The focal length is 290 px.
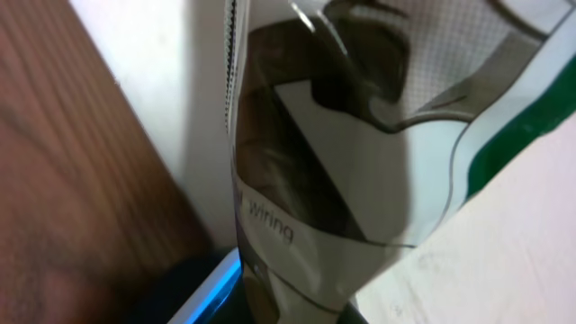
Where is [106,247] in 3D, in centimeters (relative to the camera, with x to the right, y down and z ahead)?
(-11.7, 5.7, 19.0)

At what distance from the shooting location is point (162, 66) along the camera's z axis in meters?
0.206

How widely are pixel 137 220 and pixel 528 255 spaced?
0.252 meters

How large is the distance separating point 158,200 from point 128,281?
0.206 ft

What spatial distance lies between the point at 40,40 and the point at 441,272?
30.8 centimetres

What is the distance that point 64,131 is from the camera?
0.191m

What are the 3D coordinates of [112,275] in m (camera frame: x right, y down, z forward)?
(-0.112, 0.074, 0.187)

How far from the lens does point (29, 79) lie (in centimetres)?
18.4

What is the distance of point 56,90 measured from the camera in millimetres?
195

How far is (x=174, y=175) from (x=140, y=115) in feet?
0.178

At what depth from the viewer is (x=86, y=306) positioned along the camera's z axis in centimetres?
17.1

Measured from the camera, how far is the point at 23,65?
0.184m

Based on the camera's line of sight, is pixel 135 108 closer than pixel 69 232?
No

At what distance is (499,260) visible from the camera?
17.1 centimetres

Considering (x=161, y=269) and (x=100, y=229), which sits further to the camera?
(x=161, y=269)

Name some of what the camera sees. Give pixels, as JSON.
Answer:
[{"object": "packet", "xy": [342, 180]}]

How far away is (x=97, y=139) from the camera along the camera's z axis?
0.683ft

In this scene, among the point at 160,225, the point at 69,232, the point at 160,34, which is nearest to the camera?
the point at 69,232
